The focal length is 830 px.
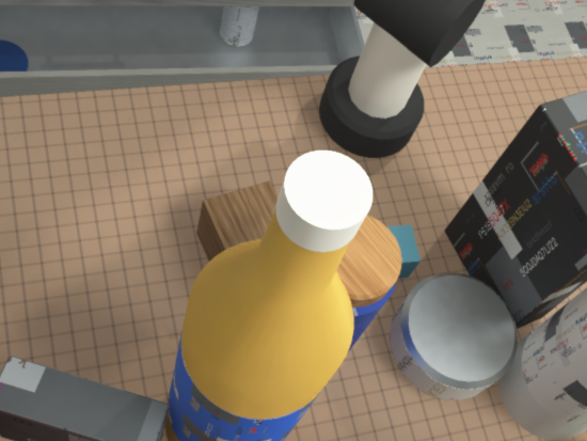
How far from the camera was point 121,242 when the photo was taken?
22.89 inches

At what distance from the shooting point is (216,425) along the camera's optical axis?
414 mm

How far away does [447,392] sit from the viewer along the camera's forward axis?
0.553m

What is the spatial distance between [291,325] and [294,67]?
1.192 meters

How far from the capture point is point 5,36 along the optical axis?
1570mm

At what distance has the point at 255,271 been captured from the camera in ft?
1.066

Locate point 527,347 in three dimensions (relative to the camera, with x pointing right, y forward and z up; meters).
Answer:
(0.157, 0.548, -0.085)

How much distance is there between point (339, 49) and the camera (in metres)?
1.694

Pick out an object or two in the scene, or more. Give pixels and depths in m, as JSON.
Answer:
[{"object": "can", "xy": [453, 336], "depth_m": 0.556}, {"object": "box", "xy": [554, 208], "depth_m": 0.506}, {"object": "bottle", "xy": [267, 324], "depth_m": 0.332}]

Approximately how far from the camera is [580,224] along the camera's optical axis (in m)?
0.488

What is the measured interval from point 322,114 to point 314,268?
0.368 meters

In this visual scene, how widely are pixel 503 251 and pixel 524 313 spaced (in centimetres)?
4.6

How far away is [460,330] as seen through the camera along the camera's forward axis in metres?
0.559

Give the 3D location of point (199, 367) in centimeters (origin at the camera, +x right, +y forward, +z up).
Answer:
(-4.2, 37.0, -6.5)

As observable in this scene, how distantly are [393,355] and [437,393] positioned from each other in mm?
40
